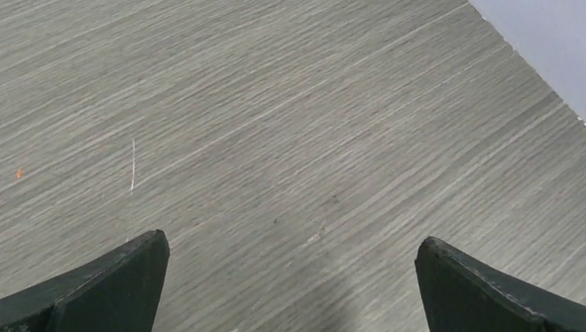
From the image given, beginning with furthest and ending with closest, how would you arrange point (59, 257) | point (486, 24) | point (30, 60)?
1. point (486, 24)
2. point (30, 60)
3. point (59, 257)

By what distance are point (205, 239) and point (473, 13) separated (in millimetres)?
226

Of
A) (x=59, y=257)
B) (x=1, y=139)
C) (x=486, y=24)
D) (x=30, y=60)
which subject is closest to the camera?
(x=59, y=257)

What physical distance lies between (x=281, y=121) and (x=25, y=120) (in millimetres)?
132

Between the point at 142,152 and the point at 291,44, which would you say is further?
the point at 291,44

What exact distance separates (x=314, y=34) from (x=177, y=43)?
8.1 cm

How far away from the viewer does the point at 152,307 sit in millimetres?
136

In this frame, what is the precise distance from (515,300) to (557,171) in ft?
0.62

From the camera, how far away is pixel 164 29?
25.6cm

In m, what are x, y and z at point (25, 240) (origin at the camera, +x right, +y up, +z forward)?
(-0.124, -0.035, 0.196)

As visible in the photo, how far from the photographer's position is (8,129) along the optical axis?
0.22 meters

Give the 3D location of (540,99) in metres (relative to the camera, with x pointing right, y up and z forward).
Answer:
(0.152, 0.041, 0.263)

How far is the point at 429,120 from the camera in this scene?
248 millimetres

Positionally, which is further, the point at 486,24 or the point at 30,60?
the point at 486,24

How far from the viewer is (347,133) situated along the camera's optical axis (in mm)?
238

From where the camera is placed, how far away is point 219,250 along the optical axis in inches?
8.01

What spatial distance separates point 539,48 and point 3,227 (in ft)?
1.06

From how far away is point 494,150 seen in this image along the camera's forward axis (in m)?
0.24

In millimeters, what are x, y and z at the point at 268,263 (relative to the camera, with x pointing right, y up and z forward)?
(-12, -47, 203)

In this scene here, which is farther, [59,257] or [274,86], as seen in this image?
[274,86]

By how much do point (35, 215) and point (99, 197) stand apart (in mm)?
30

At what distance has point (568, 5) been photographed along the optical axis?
265 millimetres

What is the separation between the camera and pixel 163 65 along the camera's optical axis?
24.5cm
